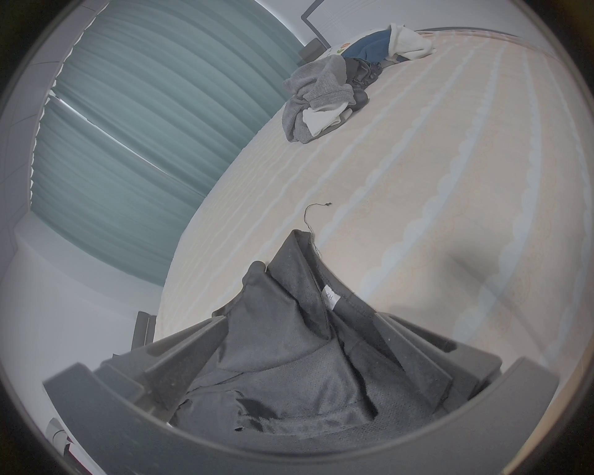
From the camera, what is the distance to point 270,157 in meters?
0.454

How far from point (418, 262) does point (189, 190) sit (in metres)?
1.769

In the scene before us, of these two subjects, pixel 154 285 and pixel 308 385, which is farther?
pixel 154 285

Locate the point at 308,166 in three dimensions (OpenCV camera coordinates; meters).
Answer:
(0.022, -0.128, 0.276)

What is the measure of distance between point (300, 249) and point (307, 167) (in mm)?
169

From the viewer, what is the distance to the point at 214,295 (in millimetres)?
298

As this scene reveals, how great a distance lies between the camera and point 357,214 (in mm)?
164

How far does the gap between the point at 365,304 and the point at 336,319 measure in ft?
0.089

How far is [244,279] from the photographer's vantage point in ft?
0.724

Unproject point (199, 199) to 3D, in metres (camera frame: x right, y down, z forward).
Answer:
(-0.990, -0.388, 1.454)

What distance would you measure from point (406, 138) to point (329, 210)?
13.9 cm

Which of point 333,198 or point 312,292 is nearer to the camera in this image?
point 312,292

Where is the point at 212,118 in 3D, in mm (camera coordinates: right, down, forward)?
(-713, -1008, 1071)

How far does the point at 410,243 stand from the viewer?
116 millimetres

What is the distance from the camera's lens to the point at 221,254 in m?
0.362

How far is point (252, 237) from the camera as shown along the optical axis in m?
0.295

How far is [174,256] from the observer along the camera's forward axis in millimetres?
1028

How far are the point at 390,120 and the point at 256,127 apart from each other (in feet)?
4.662

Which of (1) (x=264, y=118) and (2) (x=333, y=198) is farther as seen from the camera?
(1) (x=264, y=118)

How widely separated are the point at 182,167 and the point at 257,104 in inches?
34.35

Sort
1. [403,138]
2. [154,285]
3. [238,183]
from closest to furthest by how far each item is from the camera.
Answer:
[403,138], [238,183], [154,285]

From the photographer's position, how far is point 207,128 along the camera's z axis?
1104mm

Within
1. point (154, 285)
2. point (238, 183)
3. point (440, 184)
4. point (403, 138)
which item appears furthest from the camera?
point (154, 285)
